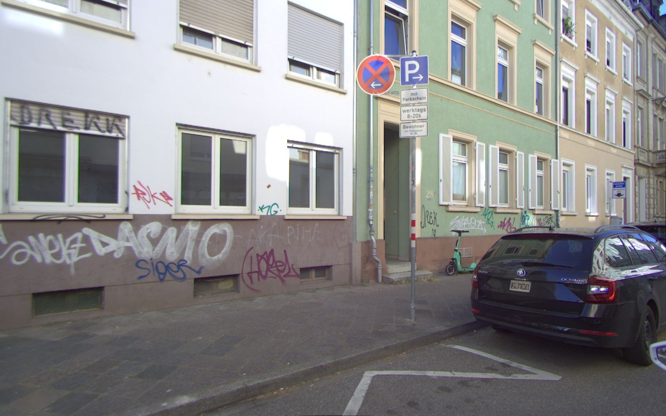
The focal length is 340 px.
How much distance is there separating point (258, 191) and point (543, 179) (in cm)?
1168

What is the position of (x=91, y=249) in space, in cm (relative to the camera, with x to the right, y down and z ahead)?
(-343, 52, 480)

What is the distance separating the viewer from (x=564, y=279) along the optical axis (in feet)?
11.6

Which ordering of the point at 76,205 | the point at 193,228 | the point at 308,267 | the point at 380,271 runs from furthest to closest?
1. the point at 380,271
2. the point at 308,267
3. the point at 193,228
4. the point at 76,205

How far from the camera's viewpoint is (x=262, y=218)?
6.33m

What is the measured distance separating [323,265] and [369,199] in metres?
1.76

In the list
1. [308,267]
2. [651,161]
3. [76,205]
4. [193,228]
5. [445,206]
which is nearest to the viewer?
[76,205]

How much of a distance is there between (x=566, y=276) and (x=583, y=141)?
14987mm

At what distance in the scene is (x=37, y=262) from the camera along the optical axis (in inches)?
176

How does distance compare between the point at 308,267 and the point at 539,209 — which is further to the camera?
the point at 539,209

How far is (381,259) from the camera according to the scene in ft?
26.0

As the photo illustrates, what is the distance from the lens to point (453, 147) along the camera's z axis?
10.2 m

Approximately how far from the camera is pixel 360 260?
7.63 meters

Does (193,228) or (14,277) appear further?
(193,228)

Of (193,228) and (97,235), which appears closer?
(97,235)

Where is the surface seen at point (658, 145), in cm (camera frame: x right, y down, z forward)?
(2082, -406, 2202)

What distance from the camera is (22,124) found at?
448 cm

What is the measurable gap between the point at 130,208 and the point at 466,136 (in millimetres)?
8753

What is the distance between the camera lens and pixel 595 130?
630 inches

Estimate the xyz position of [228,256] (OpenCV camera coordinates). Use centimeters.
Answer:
(-186, 76, 592)

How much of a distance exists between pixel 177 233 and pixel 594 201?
18.0 meters

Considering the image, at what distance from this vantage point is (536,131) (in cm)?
1263

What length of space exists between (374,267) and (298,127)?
11.1 ft
